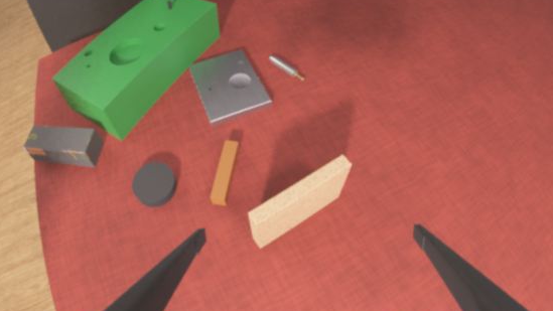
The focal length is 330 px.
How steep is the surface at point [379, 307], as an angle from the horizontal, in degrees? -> 0 degrees
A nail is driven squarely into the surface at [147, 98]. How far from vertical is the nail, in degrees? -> 90 degrees
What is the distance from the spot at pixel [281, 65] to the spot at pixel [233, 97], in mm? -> 76 millimeters
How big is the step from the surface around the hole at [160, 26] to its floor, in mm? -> 5 millimeters
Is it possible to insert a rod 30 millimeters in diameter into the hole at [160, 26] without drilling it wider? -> no
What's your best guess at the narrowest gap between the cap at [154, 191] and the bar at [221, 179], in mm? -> 39 millimeters
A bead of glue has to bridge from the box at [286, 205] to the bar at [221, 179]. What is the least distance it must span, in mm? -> 41 millimeters
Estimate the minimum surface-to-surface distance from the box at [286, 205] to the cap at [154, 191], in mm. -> 89 millimeters
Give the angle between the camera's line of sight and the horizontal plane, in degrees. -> 58 degrees
